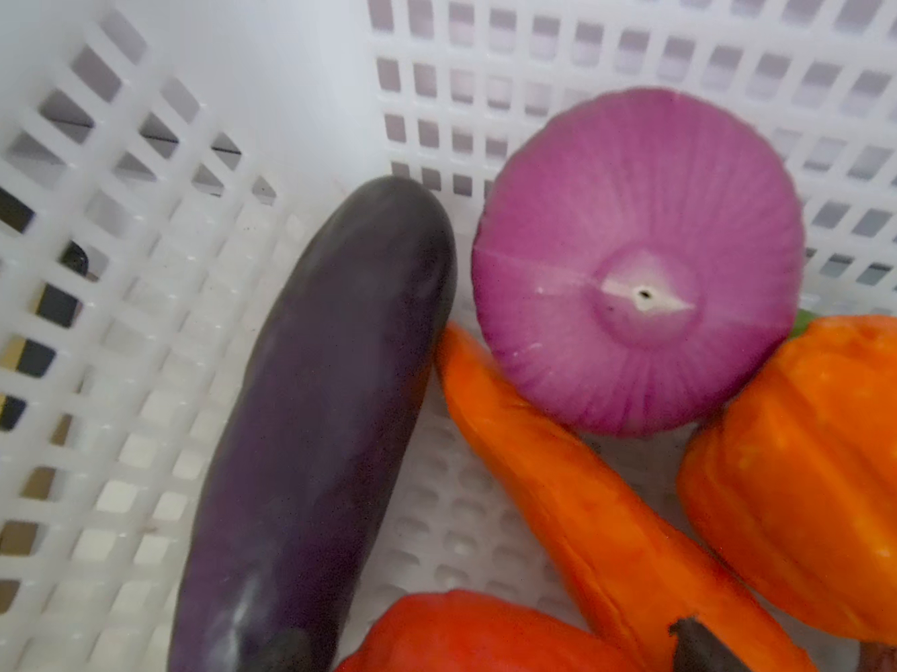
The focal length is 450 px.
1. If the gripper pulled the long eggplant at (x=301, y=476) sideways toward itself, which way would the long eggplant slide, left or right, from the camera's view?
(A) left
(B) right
B
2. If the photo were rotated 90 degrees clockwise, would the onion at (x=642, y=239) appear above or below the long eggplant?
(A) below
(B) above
A
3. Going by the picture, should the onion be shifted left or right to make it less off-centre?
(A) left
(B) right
A
